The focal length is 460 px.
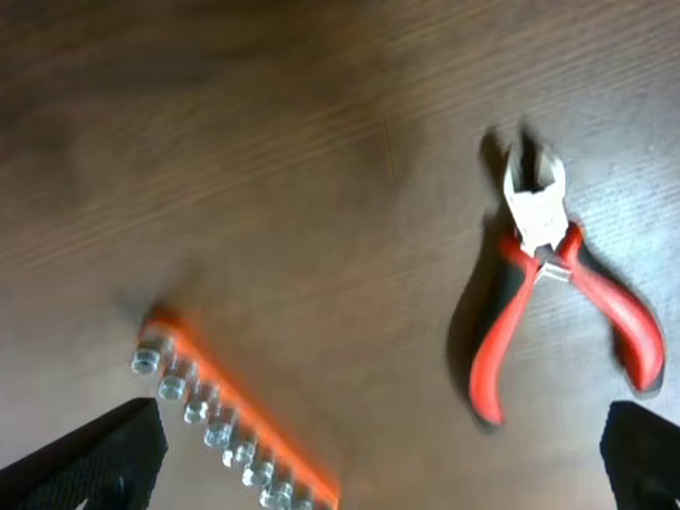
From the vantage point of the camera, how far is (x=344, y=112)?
12.7cm

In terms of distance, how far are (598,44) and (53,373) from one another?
0.212 metres

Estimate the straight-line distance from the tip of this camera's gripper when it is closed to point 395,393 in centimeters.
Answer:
8.8

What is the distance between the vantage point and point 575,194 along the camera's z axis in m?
0.134

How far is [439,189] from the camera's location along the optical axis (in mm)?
136

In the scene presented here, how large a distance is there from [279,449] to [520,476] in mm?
109

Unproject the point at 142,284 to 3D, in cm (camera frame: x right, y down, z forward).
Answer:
(-6.5, 1.0, 15.9)

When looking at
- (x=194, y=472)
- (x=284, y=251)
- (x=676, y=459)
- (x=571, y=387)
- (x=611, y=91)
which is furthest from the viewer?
(x=194, y=472)

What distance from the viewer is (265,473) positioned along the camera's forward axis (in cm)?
18.0

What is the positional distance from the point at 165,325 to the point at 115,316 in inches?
0.76

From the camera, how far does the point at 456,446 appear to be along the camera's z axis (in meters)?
0.193

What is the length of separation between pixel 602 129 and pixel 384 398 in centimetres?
12.2

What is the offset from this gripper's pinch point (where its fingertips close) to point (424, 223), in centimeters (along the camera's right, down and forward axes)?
(1.9, -4.4, 4.7)

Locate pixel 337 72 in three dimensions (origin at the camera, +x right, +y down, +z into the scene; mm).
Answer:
(0, -48, 122)

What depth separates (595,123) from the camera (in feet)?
0.405

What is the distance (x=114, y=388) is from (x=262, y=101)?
0.421 ft

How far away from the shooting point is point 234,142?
133 millimetres

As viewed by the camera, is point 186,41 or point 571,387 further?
point 571,387

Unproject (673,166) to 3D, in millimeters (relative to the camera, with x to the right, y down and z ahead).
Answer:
(99, -26, 128)

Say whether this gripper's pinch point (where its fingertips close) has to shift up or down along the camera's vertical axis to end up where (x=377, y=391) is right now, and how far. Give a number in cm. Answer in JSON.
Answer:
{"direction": "down", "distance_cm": 1.9}

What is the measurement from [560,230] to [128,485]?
0.122 m

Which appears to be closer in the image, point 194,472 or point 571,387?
point 571,387

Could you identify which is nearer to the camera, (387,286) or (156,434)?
(156,434)

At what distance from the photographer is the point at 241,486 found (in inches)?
8.32

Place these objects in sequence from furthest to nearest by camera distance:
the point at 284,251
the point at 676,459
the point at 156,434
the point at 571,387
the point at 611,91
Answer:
the point at 571,387 > the point at 284,251 > the point at 611,91 > the point at 156,434 > the point at 676,459

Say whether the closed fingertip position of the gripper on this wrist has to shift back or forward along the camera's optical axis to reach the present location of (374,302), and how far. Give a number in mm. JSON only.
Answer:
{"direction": "forward", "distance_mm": 63}

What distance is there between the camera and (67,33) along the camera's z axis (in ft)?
0.397
